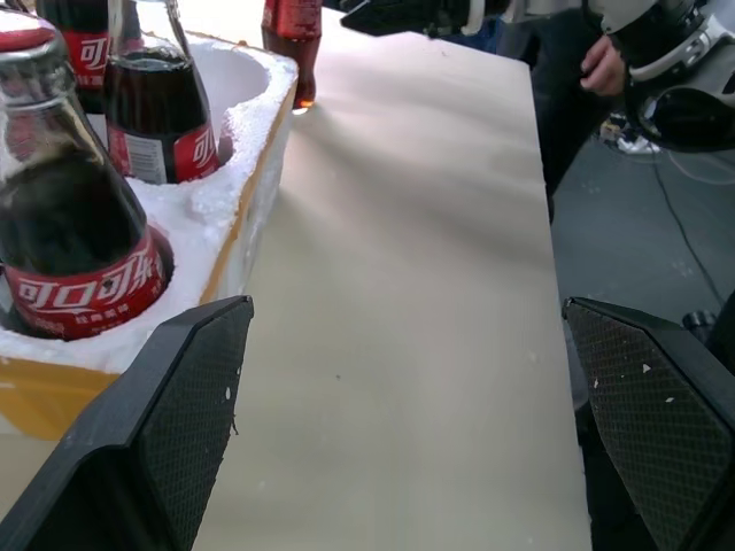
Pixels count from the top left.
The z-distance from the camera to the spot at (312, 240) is 12.9in.
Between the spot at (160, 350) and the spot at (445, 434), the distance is 8.3in.
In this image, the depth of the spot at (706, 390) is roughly 2.5in.
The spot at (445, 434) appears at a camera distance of 9.9in.
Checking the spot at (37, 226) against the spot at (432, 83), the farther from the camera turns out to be the spot at (432, 83).
